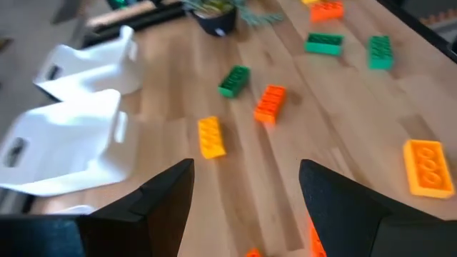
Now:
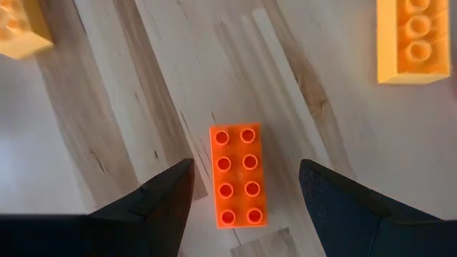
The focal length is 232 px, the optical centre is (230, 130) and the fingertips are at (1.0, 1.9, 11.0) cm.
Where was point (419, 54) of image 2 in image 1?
[433, 180]
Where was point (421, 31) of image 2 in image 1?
[432, 168]
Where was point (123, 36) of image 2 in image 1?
[261, 154]
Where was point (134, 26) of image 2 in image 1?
[267, 150]
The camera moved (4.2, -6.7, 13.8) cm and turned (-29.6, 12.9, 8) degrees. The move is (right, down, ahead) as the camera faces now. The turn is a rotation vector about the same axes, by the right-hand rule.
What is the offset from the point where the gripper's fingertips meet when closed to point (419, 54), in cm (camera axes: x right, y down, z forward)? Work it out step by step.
Same point in image 1: (433, 180)
Lens distortion: small
Corrected for the turn = (433, 180) rotated by (29.6, -12.9, -8) degrees = (358, 35)
Disparity in x = 358 - 419 = -61 px
Pixels from centre = 358 - 230 = 128 px
Depth = (focal length * move right - pixels from centre * move ahead) / disparity = (232 * 4.2 - 128 * 13.8) / (-61) = (974.4 - 1766.4) / (-61) = -792 / (-61) = 13.0 cm
Right of the camera ~ 10.8 cm
Down from the camera ~ -4.3 cm
Offset = (right, down, depth) - fingertips = (10.8, -4.3, 13.0) - (1.0, 1.9, 11.0) = (9.8, -6.2, 2.0) cm
Would closing now pinch that exact spot? no
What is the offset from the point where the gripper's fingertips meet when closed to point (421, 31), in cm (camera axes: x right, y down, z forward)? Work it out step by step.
Same point in image 1: (432, 168)
Lens distortion: small
Corrected for the turn = (432, 168) rotated by (29.6, -12.9, -8) degrees = (360, 24)
Disparity in x = 360 - 421 = -61 px
Pixels from centre = 360 - 230 = 130 px
Depth = (focal length * move right - pixels from centre * move ahead) / disparity = (232 * 4.2 - 130 * 13.8) / (-61) = (974.4 - 1794) / (-61) = -819.6 / (-61) = 13.4 cm
Right of the camera ~ 11.2 cm
Down from the camera ~ -5.8 cm
Offset = (right, down, depth) - fingertips = (11.2, -5.8, 13.4) - (1.0, 1.9, 11.0) = (10.2, -7.7, 2.4) cm
Would closing now pinch that exact spot? no
